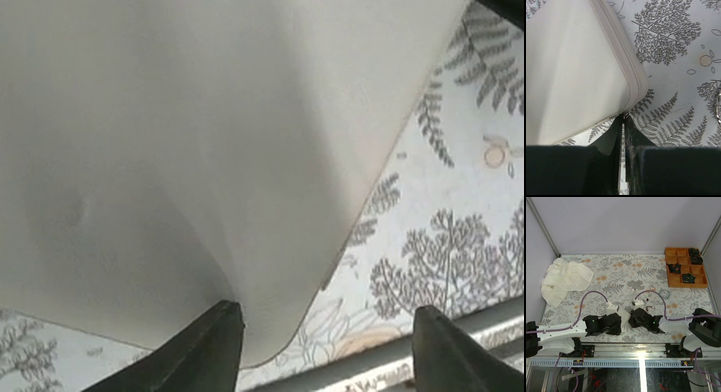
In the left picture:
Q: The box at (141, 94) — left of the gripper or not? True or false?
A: True.
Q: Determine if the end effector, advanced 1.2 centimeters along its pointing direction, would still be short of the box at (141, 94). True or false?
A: True.
